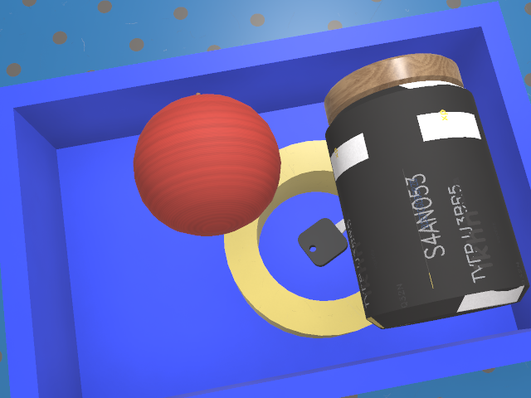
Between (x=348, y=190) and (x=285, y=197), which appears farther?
(x=285, y=197)

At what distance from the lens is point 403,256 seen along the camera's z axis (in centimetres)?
27.7

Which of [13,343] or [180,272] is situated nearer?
[13,343]

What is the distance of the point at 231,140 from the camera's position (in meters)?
0.294

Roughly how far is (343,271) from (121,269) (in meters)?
0.143

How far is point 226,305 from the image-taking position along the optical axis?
1.289 feet

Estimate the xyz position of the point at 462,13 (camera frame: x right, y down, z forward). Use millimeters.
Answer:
(115, -108, 362)

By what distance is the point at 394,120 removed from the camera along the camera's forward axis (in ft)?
0.947

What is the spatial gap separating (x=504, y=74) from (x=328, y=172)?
11.4 centimetres

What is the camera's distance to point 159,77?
1.162 feet

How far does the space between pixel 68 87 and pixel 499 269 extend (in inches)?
9.76

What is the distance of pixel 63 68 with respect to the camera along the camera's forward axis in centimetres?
43.9

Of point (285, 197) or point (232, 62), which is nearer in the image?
point (232, 62)

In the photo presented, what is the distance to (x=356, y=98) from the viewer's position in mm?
305

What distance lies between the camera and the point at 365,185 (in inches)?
11.54

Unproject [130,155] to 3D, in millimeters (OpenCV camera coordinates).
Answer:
(-91, -29, 419)

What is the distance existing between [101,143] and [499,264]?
0.882ft

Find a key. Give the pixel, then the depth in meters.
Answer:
(323, 241), 0.353 meters
